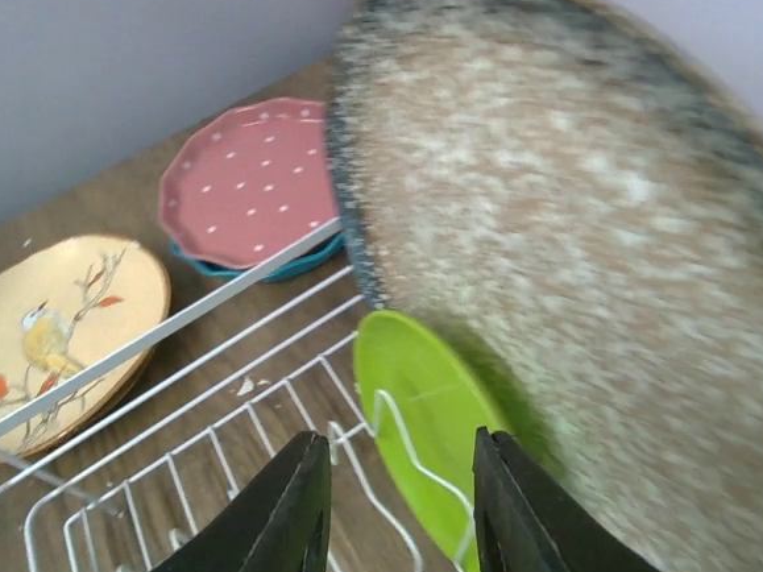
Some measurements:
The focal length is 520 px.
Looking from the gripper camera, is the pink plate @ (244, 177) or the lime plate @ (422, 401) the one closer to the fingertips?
the lime plate
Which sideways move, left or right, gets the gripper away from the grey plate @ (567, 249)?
left
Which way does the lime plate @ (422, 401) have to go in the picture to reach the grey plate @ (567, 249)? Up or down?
up
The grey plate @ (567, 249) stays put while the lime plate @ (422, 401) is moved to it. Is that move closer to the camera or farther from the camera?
closer
